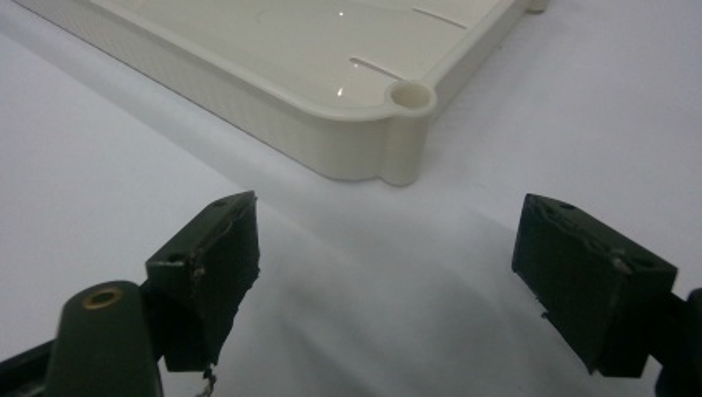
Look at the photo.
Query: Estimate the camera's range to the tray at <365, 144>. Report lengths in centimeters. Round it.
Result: About 12 cm.
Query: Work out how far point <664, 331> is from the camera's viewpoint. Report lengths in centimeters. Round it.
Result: About 6 cm.
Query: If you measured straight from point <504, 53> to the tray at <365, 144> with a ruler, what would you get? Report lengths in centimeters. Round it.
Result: About 12 cm.
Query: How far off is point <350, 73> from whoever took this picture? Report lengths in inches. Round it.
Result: About 7 in.
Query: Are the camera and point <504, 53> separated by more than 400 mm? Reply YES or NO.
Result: NO.
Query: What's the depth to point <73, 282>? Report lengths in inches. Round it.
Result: About 4 in.
